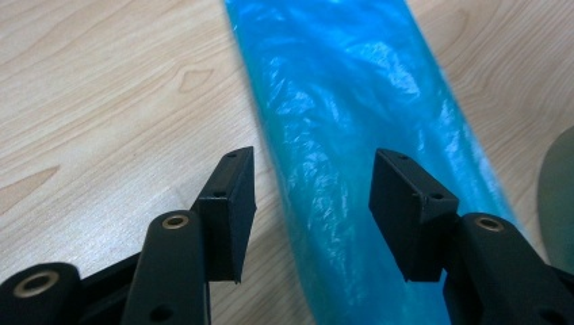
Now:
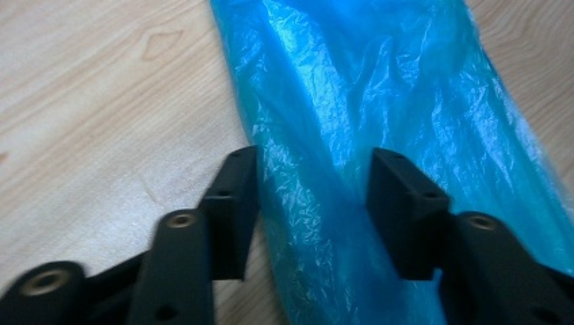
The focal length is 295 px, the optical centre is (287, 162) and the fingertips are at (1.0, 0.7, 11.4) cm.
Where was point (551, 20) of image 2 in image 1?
[505, 79]
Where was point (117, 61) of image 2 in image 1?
[157, 92]
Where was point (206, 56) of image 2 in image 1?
[234, 91]
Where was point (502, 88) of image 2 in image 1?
[469, 130]
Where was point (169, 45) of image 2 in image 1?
[202, 81]
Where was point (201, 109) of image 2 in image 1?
[230, 135]
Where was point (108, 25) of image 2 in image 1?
[149, 61]
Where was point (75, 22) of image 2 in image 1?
[120, 57]
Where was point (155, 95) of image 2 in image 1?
[190, 122]
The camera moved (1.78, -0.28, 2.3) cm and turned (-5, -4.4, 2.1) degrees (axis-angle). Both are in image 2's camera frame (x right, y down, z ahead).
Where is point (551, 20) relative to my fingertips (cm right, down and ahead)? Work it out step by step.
Match in image 1: (505, 79)
Lens distortion: small
Without the rotation = (505, 79) rotated by (5, 4.4, -2.1) degrees = (546, 35)
Parallax in y = 35 − 20 = 15 px
Pixels from centre = 35 − 162 = -127 px
Depth = (focal length × move down − pixels from centre × move ahead) ÷ parallax = (295 × (-0.28) − (-127) × 2.3) ÷ 15 = (-82.6 − (-292.1)) ÷ 15 = 209.5 ÷ 15 = 14.0 cm
Right of the camera ≈ 12.7 cm
Down from the camera ≈ -6.7 cm
Offset = (right, down, depth) − fingertips = (12.7, -6.7, 14.0) − (1.0, 0.7, 11.4) = (11.7, -7.4, 2.6) cm
Between the fingers? no
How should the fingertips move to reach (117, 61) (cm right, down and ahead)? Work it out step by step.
Match in image 1: (157, 92)
Lens distortion: small
Without the rotation = (157, 92) rotated by (5, 4.4, -2.1) degrees = (178, 71)
Parallax in x = 178 − 117 = 61 px
Pixels from centre = 178 − 287 = -109 px
Depth = (focal length × move right − pixels from centre × move ahead) ÷ parallax = (295 × 1.78 − (-109) × 2.3) ÷ 61 = (525.1 − (-250.7)) ÷ 61 = 775.8 ÷ 61 = 12.7 cm
Right of the camera = (x − centre x) × depth ÷ focal length = (117 − 287) × 12.7 ÷ 295 = -7.3 cm
Down from the camera = (y − centre y) × depth ÷ focal length = (61 − 162) × 12.7 ÷ 295 = -4.3 cm
Offset = (right, down, depth) − fingertips = (-7.3, -4.3, 12.7) − (1.0, 0.7, 11.4) = (-8.3, -5.0, 1.3) cm
Between the fingers? no
